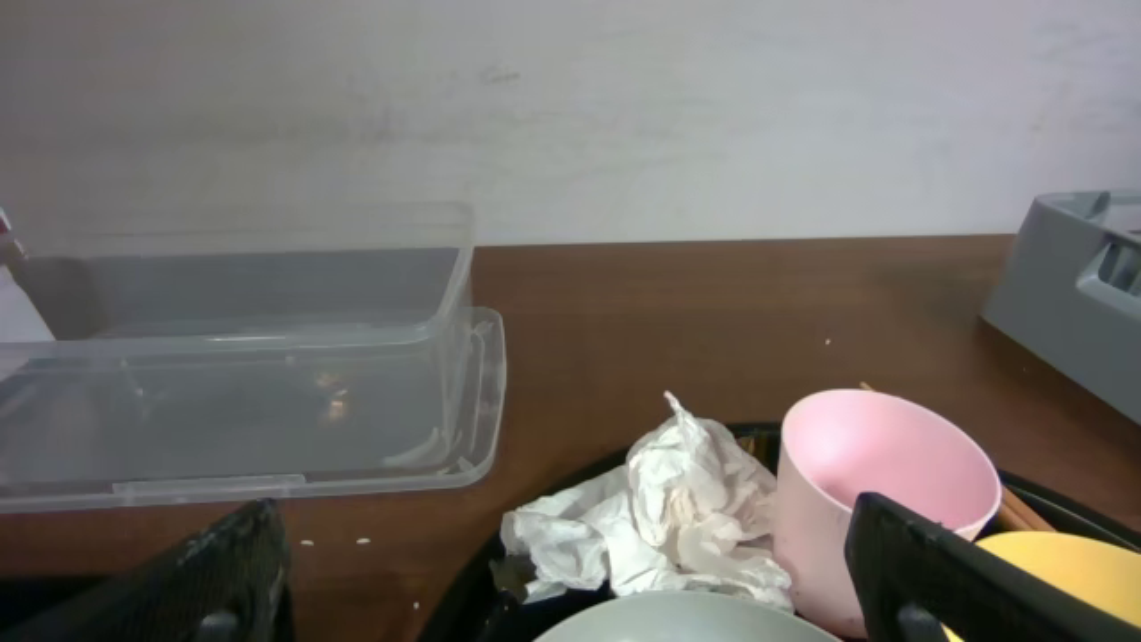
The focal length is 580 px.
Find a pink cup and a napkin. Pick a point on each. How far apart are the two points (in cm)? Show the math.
Pink cup: pixel (865, 443), depth: about 26.1 cm
Napkin: pixel (660, 526), depth: about 25.4 cm
Difference across the image: about 10.0 cm
Depth difference = 26.1 - 25.4 = 0.7 cm
Total distance = sqrt(difference across the image^2 + depth difference^2) = sqrt(10.0^2 + 0.7^2) = 10.0 cm
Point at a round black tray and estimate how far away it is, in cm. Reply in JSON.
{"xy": [473, 616], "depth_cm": 24.9}
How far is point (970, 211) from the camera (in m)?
0.625
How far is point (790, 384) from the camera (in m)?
0.410
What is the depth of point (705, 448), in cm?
27.4
